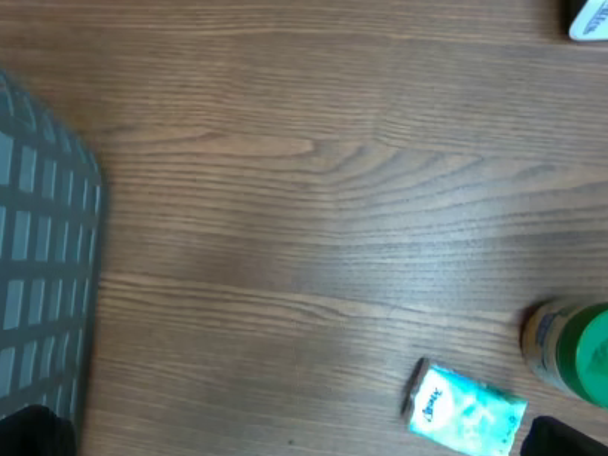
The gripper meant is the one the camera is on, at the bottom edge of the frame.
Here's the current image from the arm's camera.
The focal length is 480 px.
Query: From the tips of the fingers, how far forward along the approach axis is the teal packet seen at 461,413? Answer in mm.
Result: about 191 mm
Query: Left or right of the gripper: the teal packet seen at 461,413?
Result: right
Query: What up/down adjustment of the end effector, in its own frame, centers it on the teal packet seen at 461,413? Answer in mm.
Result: down: 173 mm
